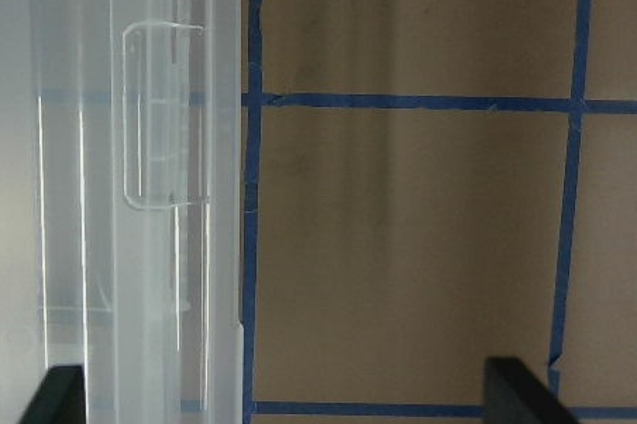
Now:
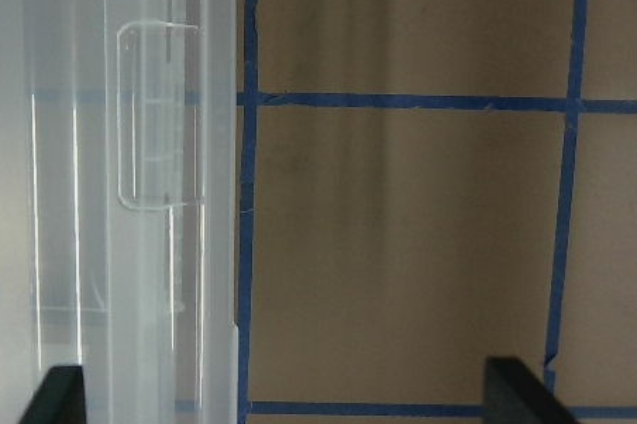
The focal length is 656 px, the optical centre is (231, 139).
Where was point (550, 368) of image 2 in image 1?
[554, 368]
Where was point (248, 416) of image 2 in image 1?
[253, 416]
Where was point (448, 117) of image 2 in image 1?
[452, 118]
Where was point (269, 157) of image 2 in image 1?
[274, 157]
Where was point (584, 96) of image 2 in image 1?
[587, 97]
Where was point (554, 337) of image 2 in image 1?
[558, 337]
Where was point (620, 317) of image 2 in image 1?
[624, 317]
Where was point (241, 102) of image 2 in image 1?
[246, 102]
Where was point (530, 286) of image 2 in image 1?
[534, 286]
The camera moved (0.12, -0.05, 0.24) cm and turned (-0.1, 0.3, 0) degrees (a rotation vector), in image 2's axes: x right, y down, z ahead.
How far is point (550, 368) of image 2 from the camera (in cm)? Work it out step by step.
Match in image 1: (554, 368)
Lens distortion: small
Corrected for the turn = (554, 368) rotated by (0.1, -0.3, 0) degrees = (550, 366)
Shift in y = 366 - 368 = -2 px, too small to triangulate
Depth ≈ 50.0 cm
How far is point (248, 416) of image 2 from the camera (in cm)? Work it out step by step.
Match in image 1: (253, 416)
Lens distortion: small
Corrected for the turn = (253, 416) rotated by (0.1, -0.3, 0) degrees = (250, 415)
Shift in x = 250 - 248 = 2 px, too small to triangulate
Depth ≈ 50.2 cm
